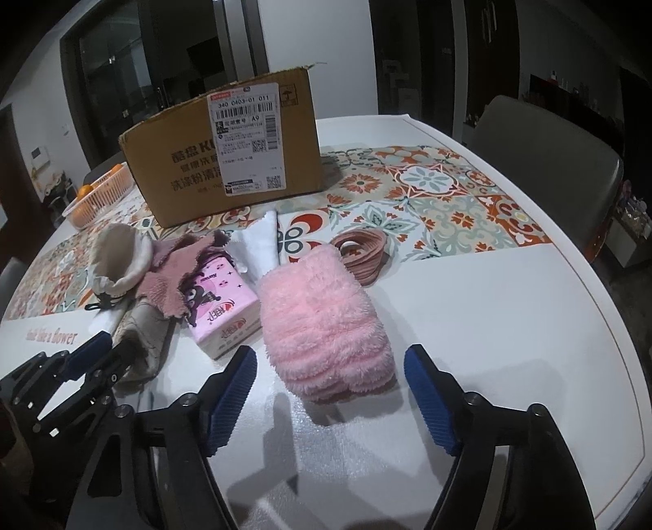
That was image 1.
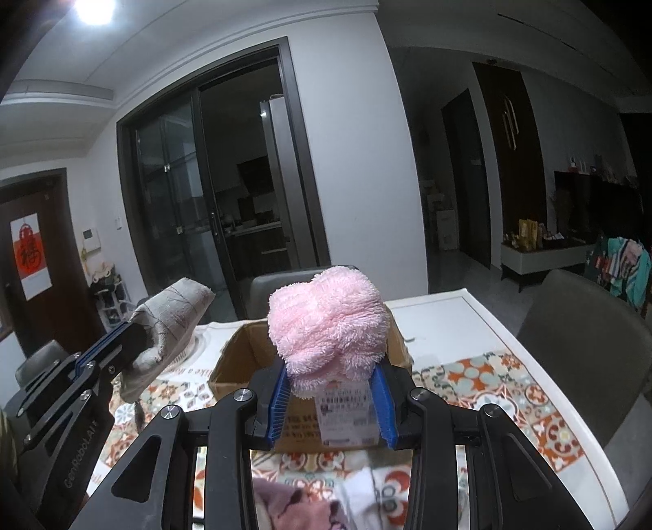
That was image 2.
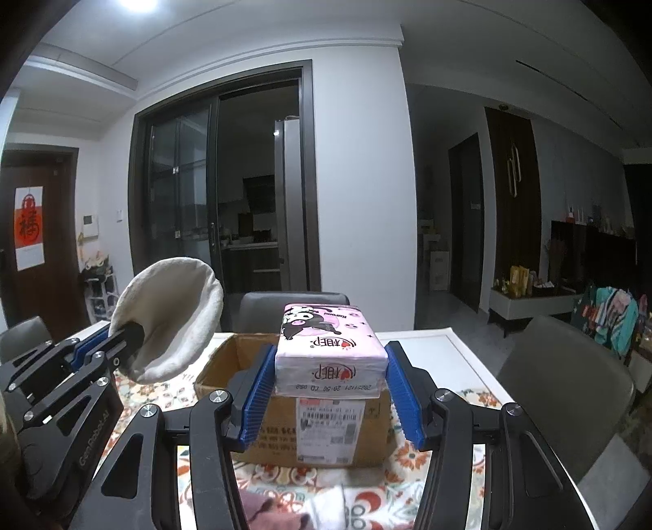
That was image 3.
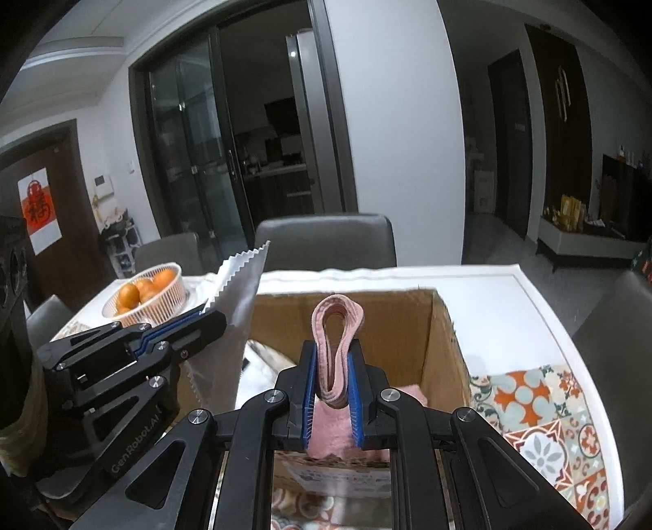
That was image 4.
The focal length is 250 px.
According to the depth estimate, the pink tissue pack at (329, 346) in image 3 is 11 cm from the camera.
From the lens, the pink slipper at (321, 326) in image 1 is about 10 cm away.
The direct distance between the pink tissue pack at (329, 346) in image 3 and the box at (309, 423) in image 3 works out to 19 cm.
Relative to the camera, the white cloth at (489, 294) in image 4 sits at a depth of 41 cm.
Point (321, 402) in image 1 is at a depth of 13 cm.
